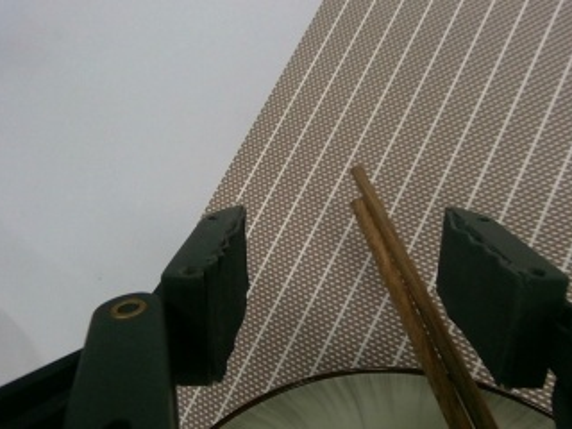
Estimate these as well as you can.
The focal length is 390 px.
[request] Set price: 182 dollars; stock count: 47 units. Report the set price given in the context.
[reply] The set price is 182 dollars.
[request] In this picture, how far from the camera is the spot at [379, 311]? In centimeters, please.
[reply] 14.6 centimeters.
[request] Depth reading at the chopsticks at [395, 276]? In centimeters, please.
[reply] 10.5 centimeters.
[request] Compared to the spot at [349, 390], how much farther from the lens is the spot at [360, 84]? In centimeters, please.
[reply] 5.6 centimeters.
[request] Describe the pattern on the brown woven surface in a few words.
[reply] Thin, pale parallel stripes
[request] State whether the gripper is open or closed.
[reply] The gripper is open.
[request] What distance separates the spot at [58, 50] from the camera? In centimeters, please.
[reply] 23.6 centimeters.
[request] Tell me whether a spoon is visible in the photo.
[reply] No, there is no spoon in view.
